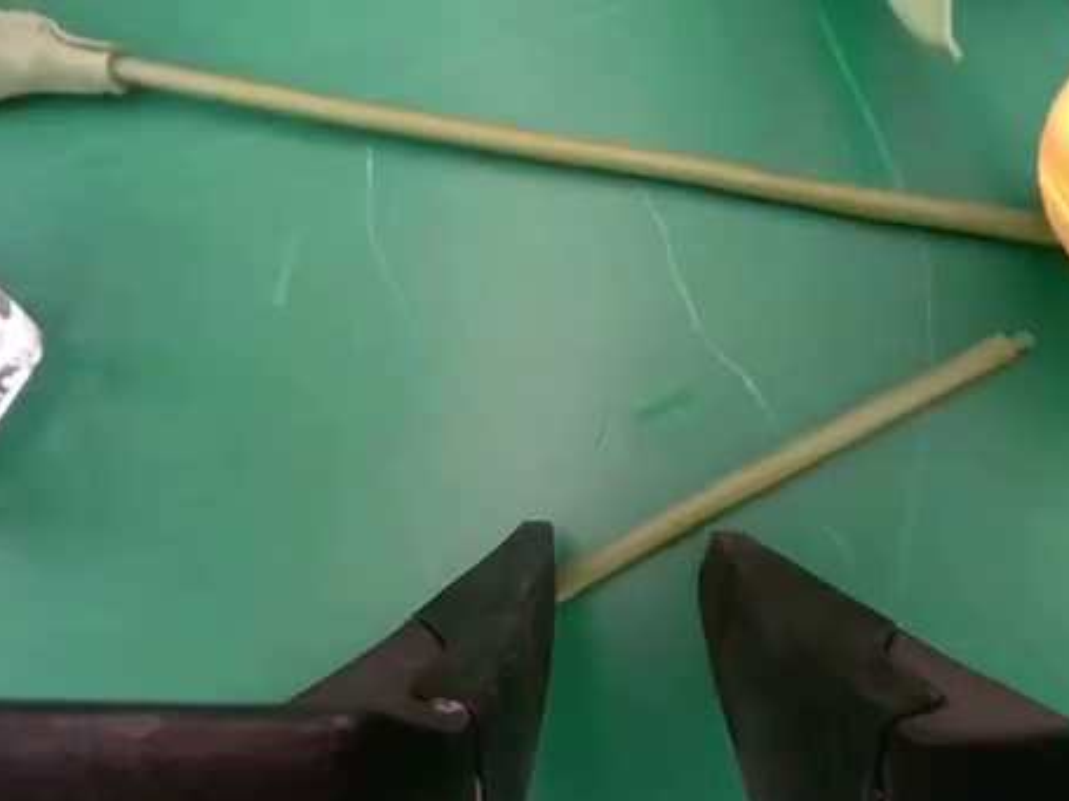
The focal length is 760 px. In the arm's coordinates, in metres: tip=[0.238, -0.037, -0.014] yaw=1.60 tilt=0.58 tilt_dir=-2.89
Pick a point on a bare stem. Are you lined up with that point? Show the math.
Bare stem: at (790, 459)
Spot straight below the gripper: (631, 562)
Error right in the picture ≈ 0.023 m
Error up in the picture ≈ 0.014 m
Picture right, in the arm's axes = (cos(yaw), sin(yaw)) = (cos(1.60), sin(1.60)) = (-0.029, 1.000)
Picture up, in the arm's axes = (-sin(yaw), cos(yaw)) = (-1.000, -0.029)
Move = error right × picture right + error up × picture up = 0.023 × (-0.029, 1.000) + 0.014 × (-1.000, -0.029) = (-0.015, 0.023) m
New position = tip + move = (0.238, -0.037) + (-0.015, 0.023) = (0.223, -0.014) m
Distance to move = √((-0.015)² + 0.023²) = 0.027 m
Lined up (within 0.02 m)? 0.027 ≥ 0.02, so no
